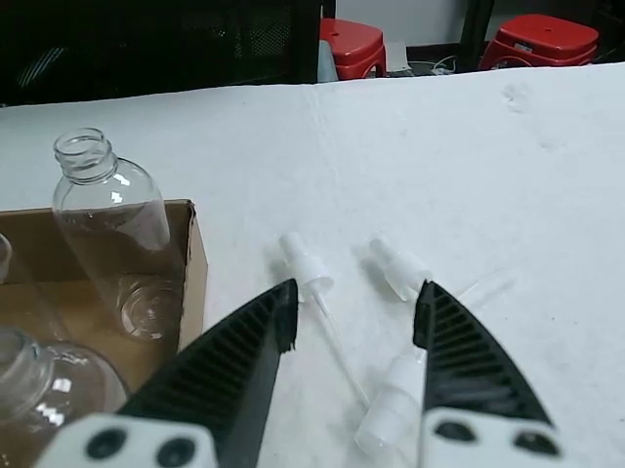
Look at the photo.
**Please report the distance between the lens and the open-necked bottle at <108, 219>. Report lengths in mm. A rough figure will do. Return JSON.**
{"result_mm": 184}

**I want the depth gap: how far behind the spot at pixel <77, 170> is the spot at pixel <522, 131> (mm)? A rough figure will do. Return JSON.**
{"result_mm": 233}

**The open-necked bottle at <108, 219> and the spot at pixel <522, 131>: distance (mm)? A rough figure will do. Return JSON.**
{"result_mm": 364}

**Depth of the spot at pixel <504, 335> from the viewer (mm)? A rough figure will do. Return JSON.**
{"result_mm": 246}

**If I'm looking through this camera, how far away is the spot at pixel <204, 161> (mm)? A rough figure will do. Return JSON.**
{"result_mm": 358}

